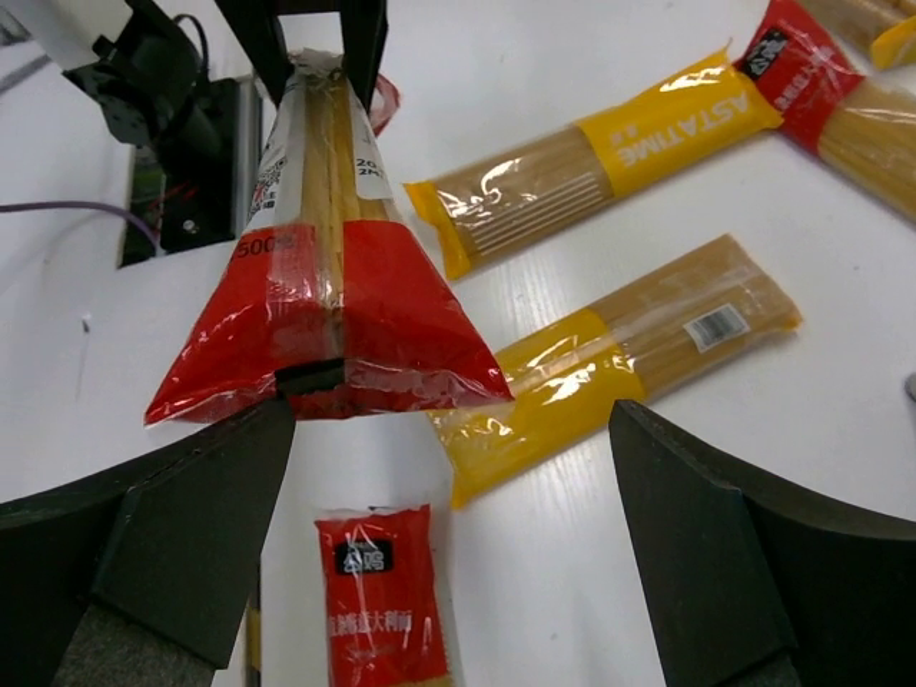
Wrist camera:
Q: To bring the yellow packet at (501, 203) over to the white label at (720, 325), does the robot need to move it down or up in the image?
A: down
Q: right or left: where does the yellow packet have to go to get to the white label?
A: right
